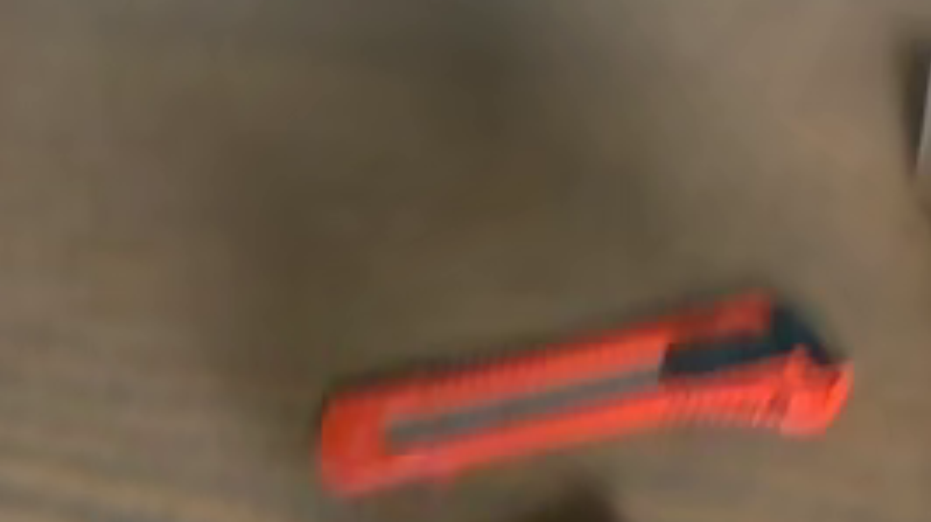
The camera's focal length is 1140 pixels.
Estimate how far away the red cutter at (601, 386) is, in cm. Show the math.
Physical size ≈ 14.4 cm
Edge pixels: (322, 424), (835, 356)
Size in pixels = √((835 - 322)² + (424 - 356)²) = 517 px
Depth = focal length × physical size / size in pixels = 1140 × 14.4 / 517 = 31.8 cm
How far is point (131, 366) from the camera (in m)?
0.305
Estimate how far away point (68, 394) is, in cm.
30.0
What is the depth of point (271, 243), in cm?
32.0
